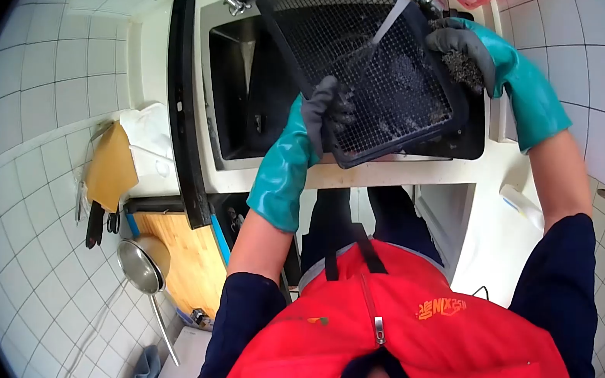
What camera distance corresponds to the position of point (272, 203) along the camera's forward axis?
39.0cm

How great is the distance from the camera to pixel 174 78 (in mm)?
472

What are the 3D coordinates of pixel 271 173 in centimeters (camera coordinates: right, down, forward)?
(-5.2, -2.6, 40.5)

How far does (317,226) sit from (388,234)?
0.828ft

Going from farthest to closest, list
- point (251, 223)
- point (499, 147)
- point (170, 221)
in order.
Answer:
point (170, 221), point (499, 147), point (251, 223)

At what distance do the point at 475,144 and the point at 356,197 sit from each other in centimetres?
98.7

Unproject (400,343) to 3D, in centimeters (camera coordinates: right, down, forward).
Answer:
(8.7, 14.5, 17.4)

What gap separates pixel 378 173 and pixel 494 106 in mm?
337

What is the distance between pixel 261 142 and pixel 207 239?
30.0 cm

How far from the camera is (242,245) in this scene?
0.368 metres

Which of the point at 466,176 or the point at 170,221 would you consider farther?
the point at 170,221

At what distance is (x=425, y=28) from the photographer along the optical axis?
27.2 centimetres

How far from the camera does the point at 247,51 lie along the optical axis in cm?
61.4

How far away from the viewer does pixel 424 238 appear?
639mm

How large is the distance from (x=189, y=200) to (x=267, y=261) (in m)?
0.301

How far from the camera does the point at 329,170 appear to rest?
563 mm

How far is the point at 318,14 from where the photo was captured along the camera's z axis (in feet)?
1.153

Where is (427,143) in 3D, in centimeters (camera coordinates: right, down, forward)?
(24.7, -9.3, 42.3)

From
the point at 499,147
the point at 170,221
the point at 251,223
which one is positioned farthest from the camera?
the point at 170,221

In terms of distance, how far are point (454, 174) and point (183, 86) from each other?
0.686 metres

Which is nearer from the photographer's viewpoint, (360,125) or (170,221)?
(360,125)

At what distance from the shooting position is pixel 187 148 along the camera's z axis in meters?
0.511
